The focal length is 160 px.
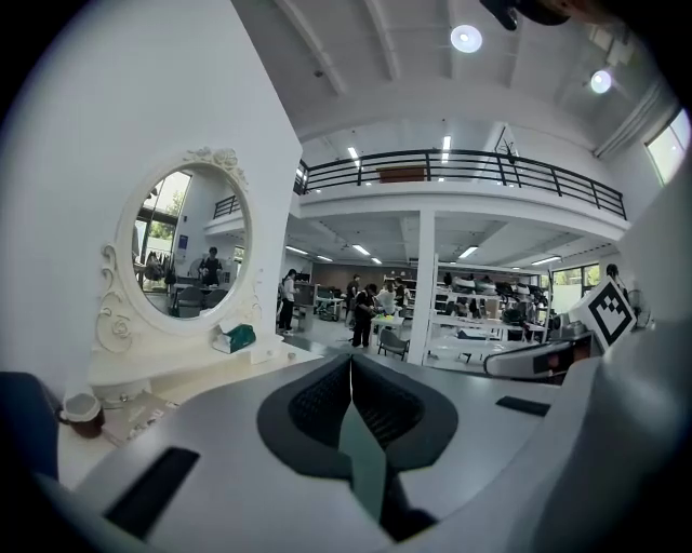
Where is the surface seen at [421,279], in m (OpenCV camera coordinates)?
(1.022, 0.046, 2.133)

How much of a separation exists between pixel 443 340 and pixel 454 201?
221.0 cm

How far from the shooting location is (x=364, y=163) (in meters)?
2.80

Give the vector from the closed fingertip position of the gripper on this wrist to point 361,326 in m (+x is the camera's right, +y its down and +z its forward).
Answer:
(0.288, 0.970, 3.066)

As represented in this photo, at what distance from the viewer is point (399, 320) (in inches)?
119.84

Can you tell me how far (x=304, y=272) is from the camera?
17.118 ft

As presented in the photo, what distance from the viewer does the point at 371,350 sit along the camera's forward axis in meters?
3.04

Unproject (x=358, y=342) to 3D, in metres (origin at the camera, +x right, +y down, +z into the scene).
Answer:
(0.239, 1.396, 3.234)

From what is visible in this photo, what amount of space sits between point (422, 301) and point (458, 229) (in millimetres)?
2130

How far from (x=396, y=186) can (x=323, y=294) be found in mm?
3798

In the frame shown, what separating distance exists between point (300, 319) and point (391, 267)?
9.880ft

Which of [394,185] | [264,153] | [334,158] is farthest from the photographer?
[334,158]

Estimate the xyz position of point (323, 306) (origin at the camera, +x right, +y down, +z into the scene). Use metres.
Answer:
(-0.744, 0.983, 5.176)

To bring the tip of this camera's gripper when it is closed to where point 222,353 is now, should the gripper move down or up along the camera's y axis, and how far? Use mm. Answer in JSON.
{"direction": "down", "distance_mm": 223}

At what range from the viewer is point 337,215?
2744 millimetres

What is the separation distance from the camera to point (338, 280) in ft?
17.33

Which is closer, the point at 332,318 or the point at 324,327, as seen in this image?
the point at 324,327

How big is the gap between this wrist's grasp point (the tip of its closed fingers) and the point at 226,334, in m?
0.58

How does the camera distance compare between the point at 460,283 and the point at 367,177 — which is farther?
the point at 367,177

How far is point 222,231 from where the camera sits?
54.4cm

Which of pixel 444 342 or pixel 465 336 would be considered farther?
pixel 465 336

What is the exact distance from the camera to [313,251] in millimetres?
4835

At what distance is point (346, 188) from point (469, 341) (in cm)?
339.9

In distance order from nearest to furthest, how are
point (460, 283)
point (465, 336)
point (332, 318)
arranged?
point (460, 283)
point (465, 336)
point (332, 318)

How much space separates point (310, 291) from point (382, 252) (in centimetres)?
230.0

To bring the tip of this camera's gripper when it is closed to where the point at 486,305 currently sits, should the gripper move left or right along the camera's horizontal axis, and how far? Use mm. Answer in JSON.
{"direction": "right", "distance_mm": 2213}

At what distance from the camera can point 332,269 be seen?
5415 millimetres
